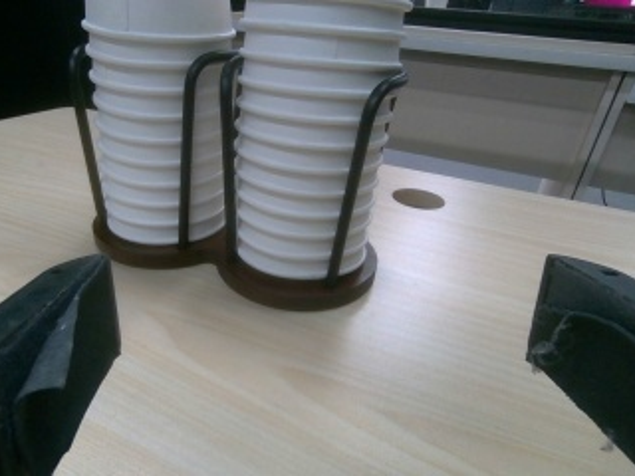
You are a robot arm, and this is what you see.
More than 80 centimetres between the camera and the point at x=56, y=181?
No.
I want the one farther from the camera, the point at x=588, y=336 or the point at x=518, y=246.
The point at x=518, y=246.
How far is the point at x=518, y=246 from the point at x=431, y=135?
About 131.7 centimetres.
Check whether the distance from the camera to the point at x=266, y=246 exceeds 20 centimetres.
Yes.
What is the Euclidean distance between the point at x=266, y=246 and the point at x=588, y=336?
About 18.3 centimetres.
